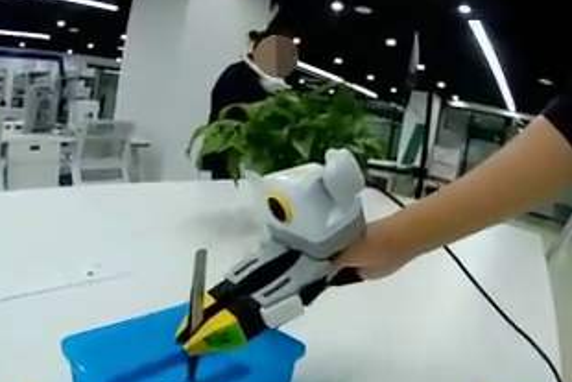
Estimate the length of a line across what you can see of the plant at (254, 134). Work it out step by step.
Physical size ≈ 36.7 cm
Opposite edges: (191, 140), (368, 124)
Apparent size = √((368 − 191)² + (140 − 124)²) = 178 px
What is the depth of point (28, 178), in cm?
229.4
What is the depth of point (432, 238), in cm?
32.2
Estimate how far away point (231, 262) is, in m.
0.633
